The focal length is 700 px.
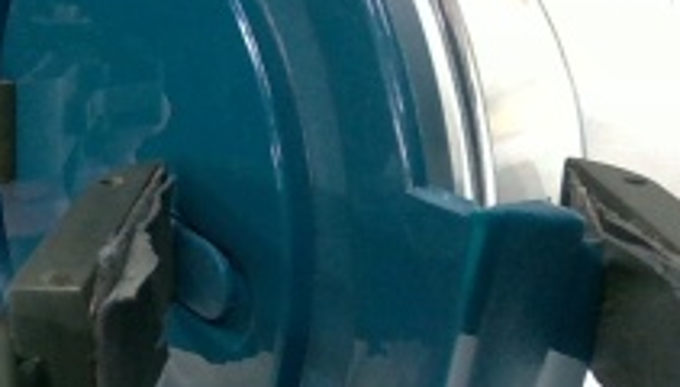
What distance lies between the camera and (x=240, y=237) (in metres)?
0.09

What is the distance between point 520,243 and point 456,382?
0.56 inches

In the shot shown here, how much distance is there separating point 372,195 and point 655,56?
0.34m

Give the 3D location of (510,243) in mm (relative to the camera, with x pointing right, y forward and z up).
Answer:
(15, 62, -4)

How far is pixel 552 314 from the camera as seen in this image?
0.220 feet

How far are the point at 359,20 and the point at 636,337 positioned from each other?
4.3 cm

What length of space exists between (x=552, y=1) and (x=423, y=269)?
1.322 feet

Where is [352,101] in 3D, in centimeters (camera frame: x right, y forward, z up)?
(0.1, 7.2, 0.9)

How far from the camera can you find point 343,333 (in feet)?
0.26

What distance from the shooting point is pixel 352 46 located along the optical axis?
0.07 m

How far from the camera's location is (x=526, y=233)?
6.2cm

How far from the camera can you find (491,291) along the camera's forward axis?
0.205ft

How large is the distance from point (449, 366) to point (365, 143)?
23mm

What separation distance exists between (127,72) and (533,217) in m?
0.07

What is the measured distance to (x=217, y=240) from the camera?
9.2cm

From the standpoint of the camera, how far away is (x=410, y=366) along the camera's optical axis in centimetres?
7.0

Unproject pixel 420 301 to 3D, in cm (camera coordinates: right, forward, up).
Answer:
(0.8, 6.8, -1.0)

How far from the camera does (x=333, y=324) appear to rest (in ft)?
0.26
